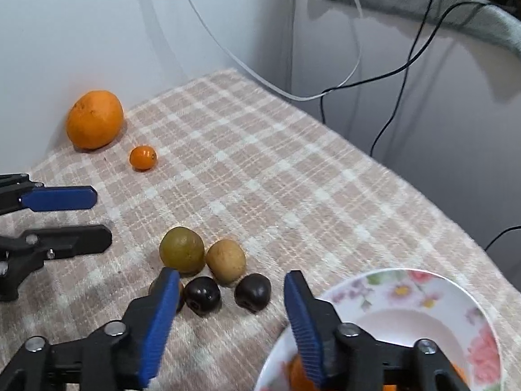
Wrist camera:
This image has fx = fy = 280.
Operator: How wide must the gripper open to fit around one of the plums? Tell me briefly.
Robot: The plums: about 25 millimetres.
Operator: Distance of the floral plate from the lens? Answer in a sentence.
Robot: It's about 135 millimetres away.
